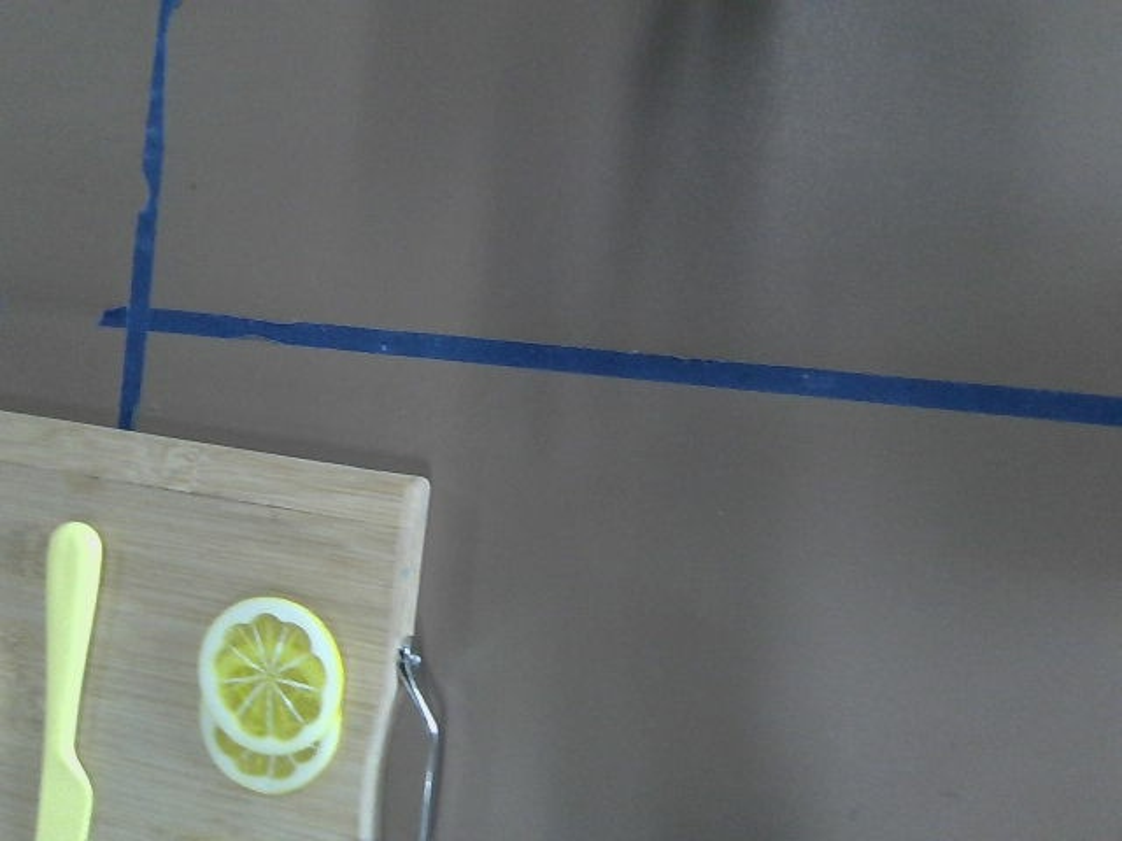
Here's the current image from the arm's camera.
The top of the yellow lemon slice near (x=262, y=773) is 2 cm above the table.
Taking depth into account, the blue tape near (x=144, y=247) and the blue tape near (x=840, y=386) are 29 cm apart.
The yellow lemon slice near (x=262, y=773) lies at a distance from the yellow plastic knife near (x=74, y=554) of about 12 cm.
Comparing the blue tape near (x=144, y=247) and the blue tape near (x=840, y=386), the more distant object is the blue tape near (x=144, y=247).
